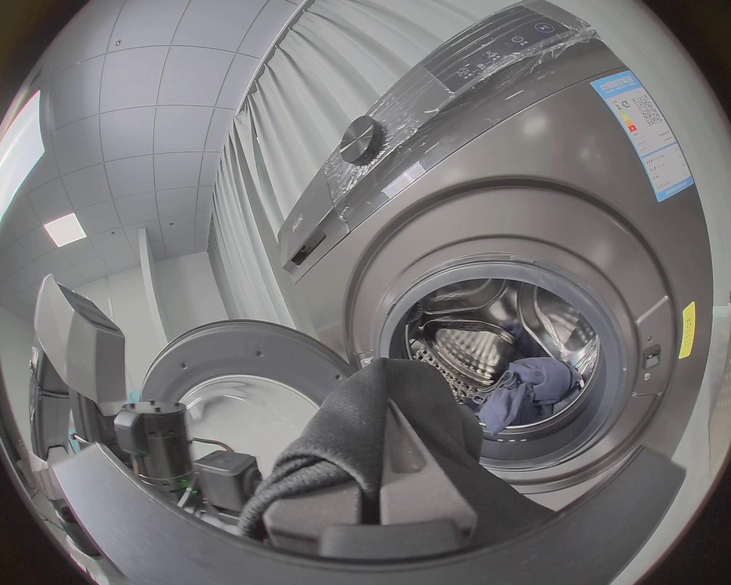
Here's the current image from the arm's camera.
Prompt: Please tell me the depth of the spot at pixel (198, 301) as seen from the camera.
A: 205cm
B: 293cm
C: 419cm
D: 599cm
Response: B

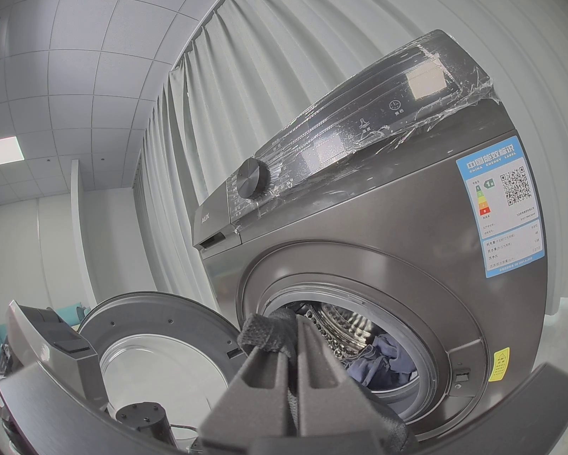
Prompt: Please tell me the depth of the spot at pixel (215, 215) as seen from the camera.
A: 9cm
B: 69cm
C: 17cm
D: 35cm
Response: D

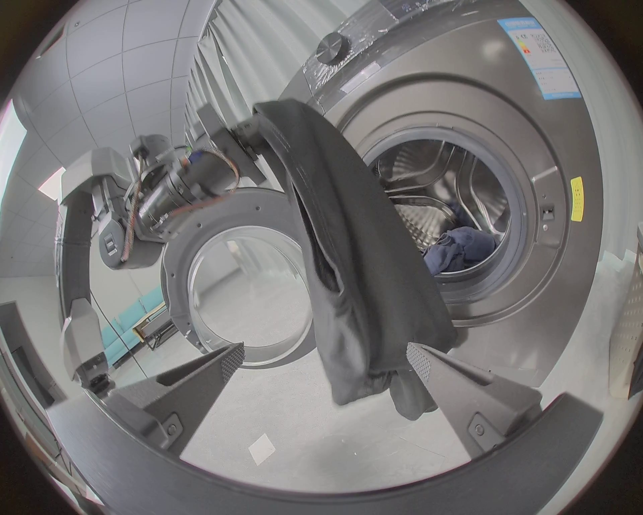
Prompt: Please tell me the depth of the spot at pixel (271, 362) as seen from the camera.
A: 18cm
B: 35cm
Response: B

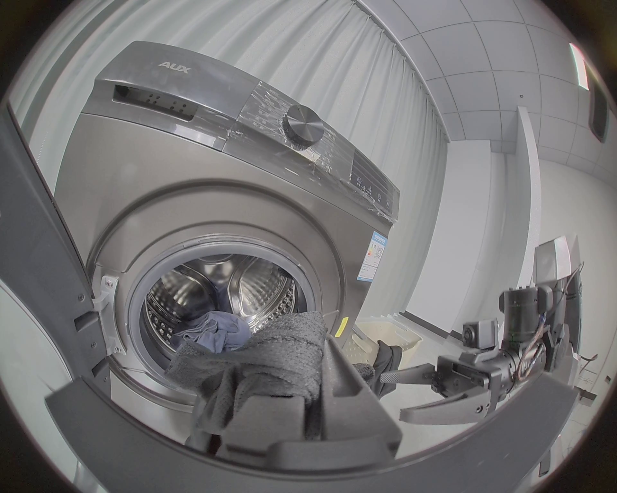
Prompt: Please tell me the depth of the spot at pixel (244, 158) as seen from the camera.
A: 31cm
B: 18cm
Response: B

